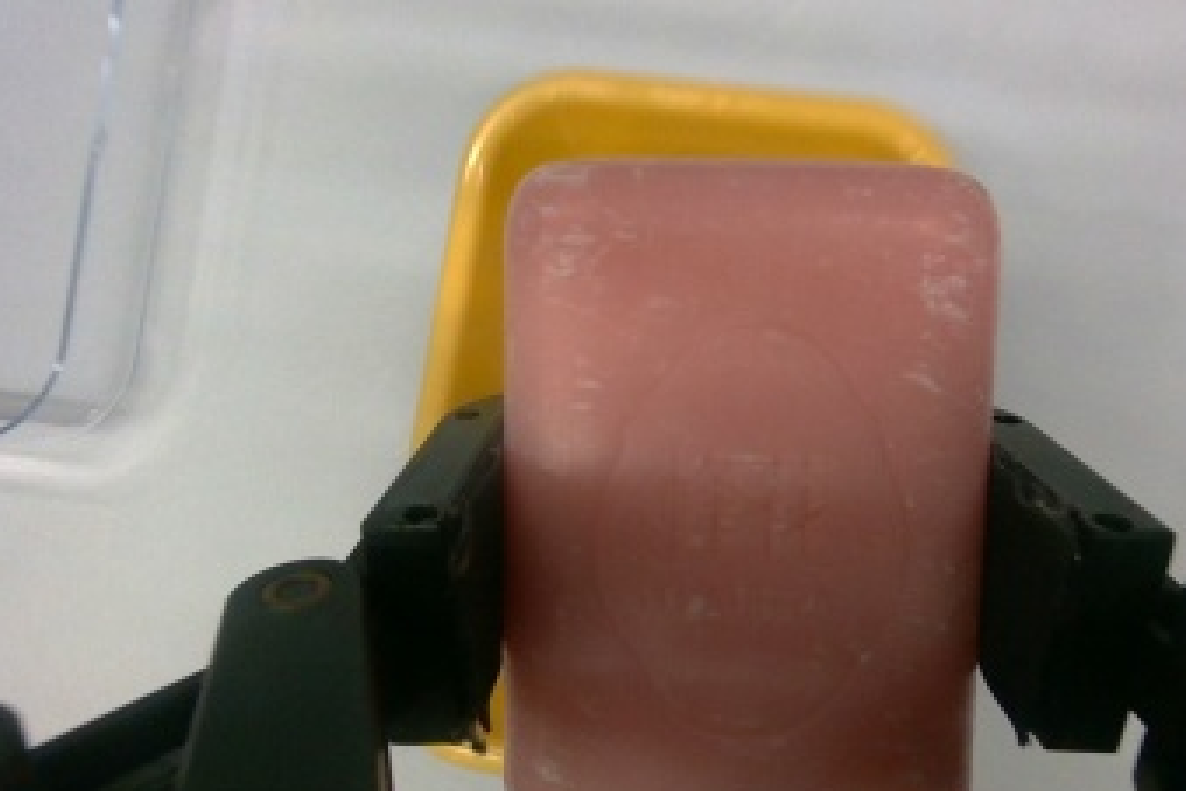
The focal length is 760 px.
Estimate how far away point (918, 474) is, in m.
0.070
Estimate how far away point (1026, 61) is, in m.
0.172
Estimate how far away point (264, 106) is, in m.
0.188
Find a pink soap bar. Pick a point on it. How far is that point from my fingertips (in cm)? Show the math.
Where the fingertips would meet: pixel (709, 463), depth ≈ 11.2 cm
Pink soap bar: pixel (750, 302), depth ≈ 6.8 cm
Forward = object depth - fingertip depth = 6.8 - 11.2 = -4.4 cm
Right of the fingertips ≈ 0.0 cm
Down from the fingertips ≈ -1.7 cm
Distance = sqrt(forward^2 + right^2 + down^2) = sqrt((-4.4)^2 + 0.0^2 + (-1.7)^2) = 4.7 cm
